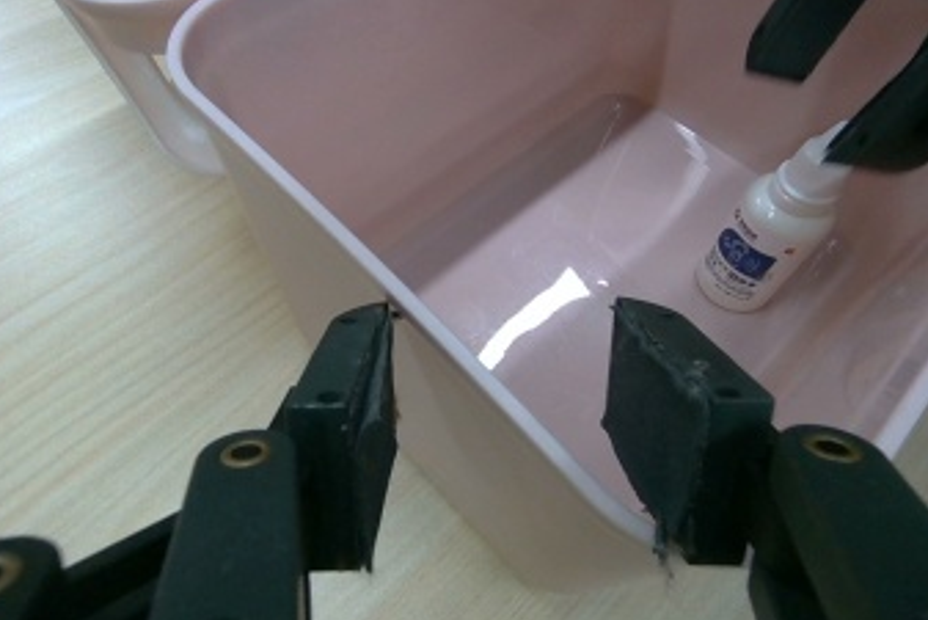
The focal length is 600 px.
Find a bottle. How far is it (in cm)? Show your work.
Location: (780, 227)
Opposite edges: (749, 189), (815, 248)
Apparent span = sqrt((815 - 749)^2 + (248 - 189)^2) = 89 px
Real span ≈ 3.1 cm
Distance = focal length * real span / apparent span = 600 * 3.1 / 89 = 20.9 cm
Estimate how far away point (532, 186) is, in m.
0.27
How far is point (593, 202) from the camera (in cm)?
26.9
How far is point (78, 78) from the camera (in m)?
0.30
